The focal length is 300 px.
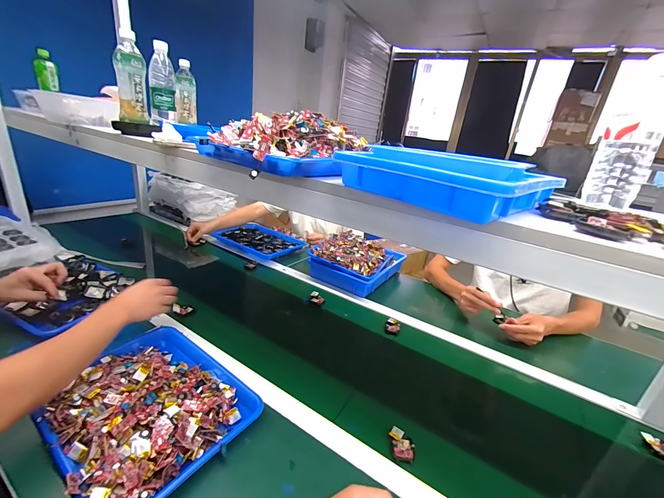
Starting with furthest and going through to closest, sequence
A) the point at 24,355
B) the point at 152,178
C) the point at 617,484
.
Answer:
the point at 152,178
the point at 617,484
the point at 24,355

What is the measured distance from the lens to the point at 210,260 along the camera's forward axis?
141.3cm

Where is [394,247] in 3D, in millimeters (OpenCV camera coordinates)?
(552, -10, 2642)

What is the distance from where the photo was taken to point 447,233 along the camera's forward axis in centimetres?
34.9

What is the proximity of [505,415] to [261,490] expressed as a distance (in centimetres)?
90.0

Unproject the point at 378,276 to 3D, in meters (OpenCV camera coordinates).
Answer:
(0.151, 0.090, 0.972)

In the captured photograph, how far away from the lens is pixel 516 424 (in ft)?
3.15

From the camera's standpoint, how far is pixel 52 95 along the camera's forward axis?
2.162 ft

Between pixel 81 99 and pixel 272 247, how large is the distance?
67.7cm

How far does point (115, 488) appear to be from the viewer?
0.39 metres

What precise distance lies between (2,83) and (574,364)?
1915 millimetres

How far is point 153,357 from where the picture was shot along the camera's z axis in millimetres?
576

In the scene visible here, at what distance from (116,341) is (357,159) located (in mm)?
613

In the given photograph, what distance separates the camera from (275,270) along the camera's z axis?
1076 millimetres

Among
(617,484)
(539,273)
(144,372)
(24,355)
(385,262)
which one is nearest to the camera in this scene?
(539,273)

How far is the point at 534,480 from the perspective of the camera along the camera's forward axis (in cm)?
88.4

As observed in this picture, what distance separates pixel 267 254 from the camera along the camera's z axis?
1087mm

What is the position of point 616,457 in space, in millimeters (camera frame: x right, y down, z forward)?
(624, 457, 658)

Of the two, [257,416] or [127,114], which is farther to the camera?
[127,114]

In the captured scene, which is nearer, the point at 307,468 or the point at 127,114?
the point at 307,468

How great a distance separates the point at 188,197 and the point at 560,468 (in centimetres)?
157.5

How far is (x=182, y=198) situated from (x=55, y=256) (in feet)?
1.54

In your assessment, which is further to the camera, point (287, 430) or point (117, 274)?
point (117, 274)
